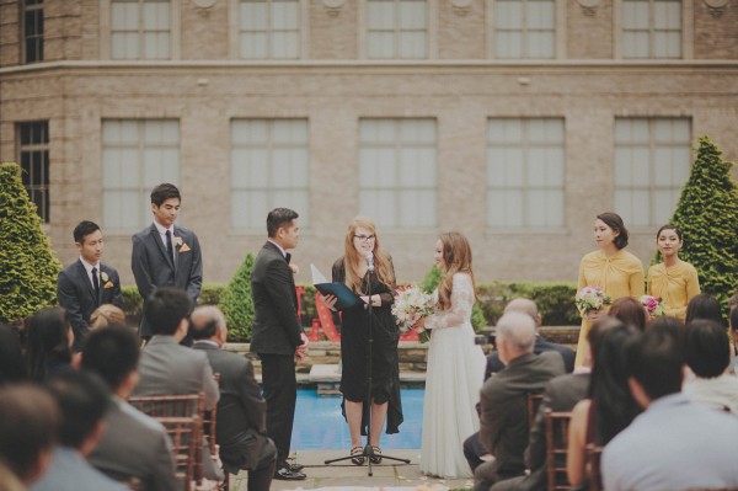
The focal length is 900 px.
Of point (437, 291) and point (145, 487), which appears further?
point (437, 291)

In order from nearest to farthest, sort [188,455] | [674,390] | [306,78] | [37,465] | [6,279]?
[37,465], [674,390], [188,455], [6,279], [306,78]

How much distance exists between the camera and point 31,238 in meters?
14.2

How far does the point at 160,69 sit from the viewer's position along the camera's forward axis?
21.5 m

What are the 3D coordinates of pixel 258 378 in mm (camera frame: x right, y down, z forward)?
(-1779, 2146, 14508)

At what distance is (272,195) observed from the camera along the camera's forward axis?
21953 mm

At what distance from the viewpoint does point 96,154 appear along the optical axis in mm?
21703

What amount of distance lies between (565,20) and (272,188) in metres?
8.14

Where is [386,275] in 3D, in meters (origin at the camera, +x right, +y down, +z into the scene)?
(0.17, 0.28, 8.38)

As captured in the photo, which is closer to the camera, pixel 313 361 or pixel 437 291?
pixel 437 291

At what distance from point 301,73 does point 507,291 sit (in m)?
7.24

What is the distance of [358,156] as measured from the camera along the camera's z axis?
71.3 feet

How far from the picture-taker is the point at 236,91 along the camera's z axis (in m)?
21.5

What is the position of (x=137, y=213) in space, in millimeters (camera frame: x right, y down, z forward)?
(-5669, -782, 21953)

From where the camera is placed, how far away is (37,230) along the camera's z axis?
14.4 meters

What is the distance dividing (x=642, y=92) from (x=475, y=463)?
56.4 feet

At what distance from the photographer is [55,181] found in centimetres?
2191

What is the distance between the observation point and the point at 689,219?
1520cm

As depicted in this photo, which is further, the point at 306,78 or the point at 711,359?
the point at 306,78

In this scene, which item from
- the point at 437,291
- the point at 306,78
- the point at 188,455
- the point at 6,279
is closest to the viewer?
the point at 188,455

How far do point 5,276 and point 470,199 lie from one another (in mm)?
11429

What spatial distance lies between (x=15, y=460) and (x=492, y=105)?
1960 cm

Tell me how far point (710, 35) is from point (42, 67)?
16.2 meters
